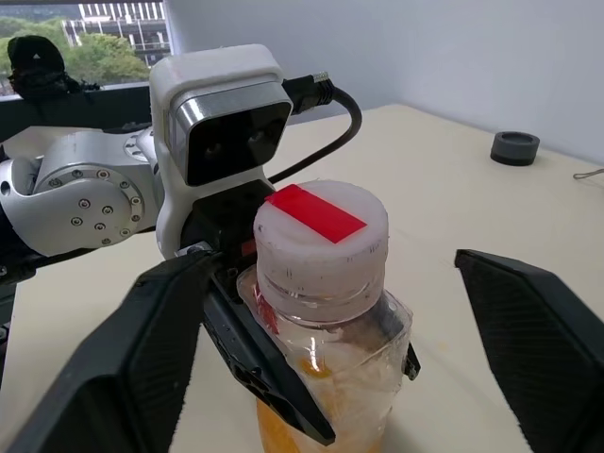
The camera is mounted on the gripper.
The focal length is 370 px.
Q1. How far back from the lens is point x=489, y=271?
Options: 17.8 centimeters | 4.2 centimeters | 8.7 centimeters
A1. 8.7 centimeters

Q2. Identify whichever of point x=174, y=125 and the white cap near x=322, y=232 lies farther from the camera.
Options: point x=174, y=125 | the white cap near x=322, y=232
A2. point x=174, y=125

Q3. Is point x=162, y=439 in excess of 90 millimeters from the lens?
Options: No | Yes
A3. No

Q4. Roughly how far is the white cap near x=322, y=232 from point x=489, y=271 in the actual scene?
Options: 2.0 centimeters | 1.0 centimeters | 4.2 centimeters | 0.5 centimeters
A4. 4.2 centimeters

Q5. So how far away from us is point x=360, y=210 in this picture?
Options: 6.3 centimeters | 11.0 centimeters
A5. 11.0 centimeters

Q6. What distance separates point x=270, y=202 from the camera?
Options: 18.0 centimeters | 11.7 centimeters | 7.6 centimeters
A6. 11.7 centimeters

